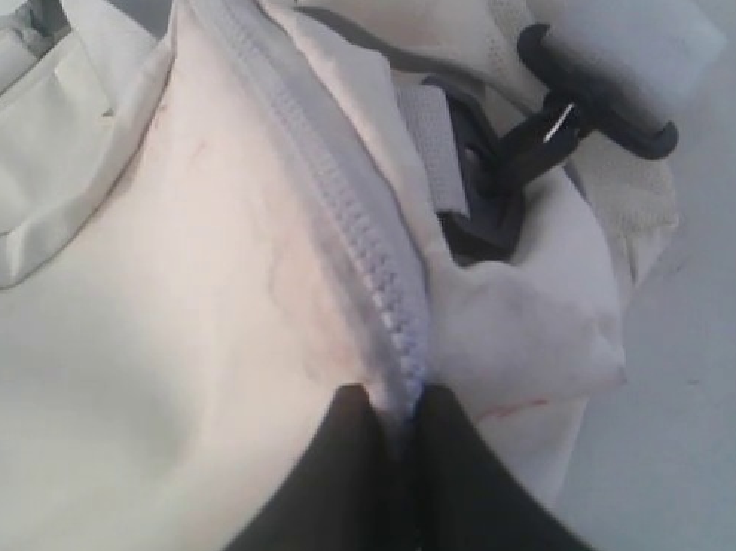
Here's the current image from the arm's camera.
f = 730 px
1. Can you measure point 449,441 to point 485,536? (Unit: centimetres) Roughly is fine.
2 cm
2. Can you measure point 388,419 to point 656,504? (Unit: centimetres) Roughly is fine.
18 cm
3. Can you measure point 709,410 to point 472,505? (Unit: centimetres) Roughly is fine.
19 cm
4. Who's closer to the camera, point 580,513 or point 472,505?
point 472,505
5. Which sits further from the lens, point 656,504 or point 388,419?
point 656,504
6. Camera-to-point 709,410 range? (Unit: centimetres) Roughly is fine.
25 cm
